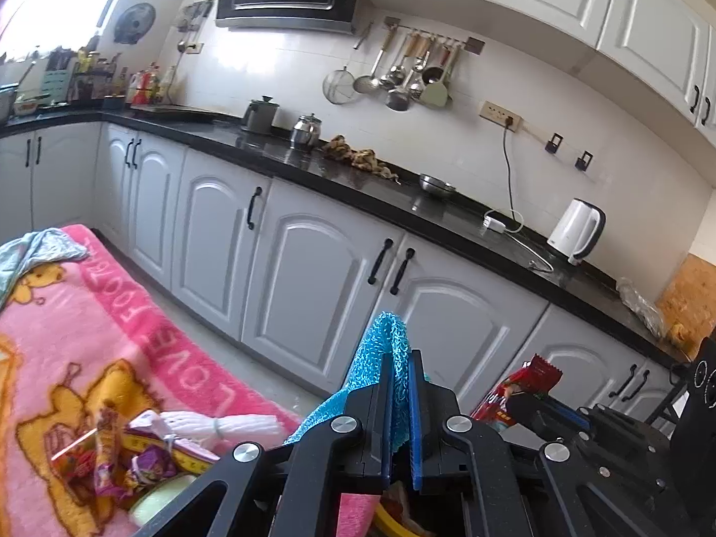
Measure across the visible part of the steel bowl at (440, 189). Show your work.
Real span ~ 12.8 cm
Edges: (419, 180), (452, 194)
Span in pixels = sqrt((452 - 419)**2 + (194 - 180)**2) = 36 px
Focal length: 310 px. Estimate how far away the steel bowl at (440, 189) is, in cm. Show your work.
Depth = focal length * real span / span in pixels = 310 * 12.8 / 36 = 110.2 cm
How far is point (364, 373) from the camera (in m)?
0.114
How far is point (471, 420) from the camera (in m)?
0.079
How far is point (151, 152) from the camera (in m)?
0.827
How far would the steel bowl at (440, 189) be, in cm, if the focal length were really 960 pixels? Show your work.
Depth = focal length * real span / span in pixels = 960 * 12.8 / 36 = 341.3 cm
